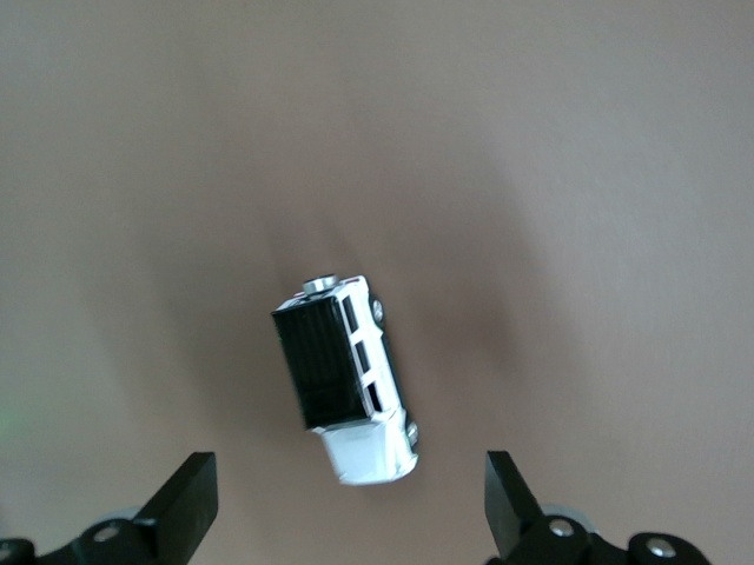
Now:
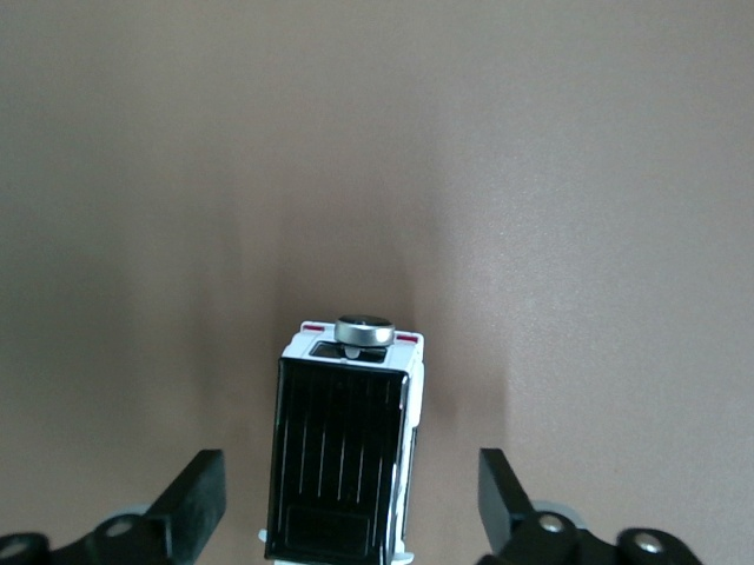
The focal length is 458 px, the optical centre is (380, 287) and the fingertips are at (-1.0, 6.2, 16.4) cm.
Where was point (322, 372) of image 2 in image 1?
[291, 313]
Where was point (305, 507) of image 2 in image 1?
[313, 392]
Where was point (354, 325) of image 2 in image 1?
[312, 281]
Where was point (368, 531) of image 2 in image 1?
[348, 393]
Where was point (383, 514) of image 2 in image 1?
[353, 381]
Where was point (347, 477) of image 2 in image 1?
[327, 366]
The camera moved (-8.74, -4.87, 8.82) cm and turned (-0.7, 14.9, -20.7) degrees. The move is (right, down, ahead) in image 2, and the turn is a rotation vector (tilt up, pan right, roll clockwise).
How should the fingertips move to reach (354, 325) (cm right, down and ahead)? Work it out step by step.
In image 1: (312, 281)
Lens distortion: small
With the camera's turn undone = (312, 281) rotated by (0.7, -14.9, 20.7) degrees = (193, 227)
Disparity in x = 193 − 354 = -161 px
Pixels from centre = 193 − 380 = -187 px
Depth = (focal length × move right − pixels from centre × move ahead) / disparity = (458 × (-8.74) − (-187) × 8.82) / (-161) = (-4002.92 − (-1649.34)) / (-161) = -2353.58 / (-161) = 14.6 cm
Right of the camera = (x − centre x) × depth / focal length = (354 − 380) × 14.6 / 458 = -0.8 cm
Down from the camera = (y − centre y) × depth / focal length = (325 − 287) × 14.6 / 458 = 1.2 cm
From the fingertips = (right, down, depth) − fingertips = (-0.8, 1.2, 14.6) − (-1.0, 6.2, 16.4) = (0.2, -5.0, -1.8) cm
Between the fingers? no
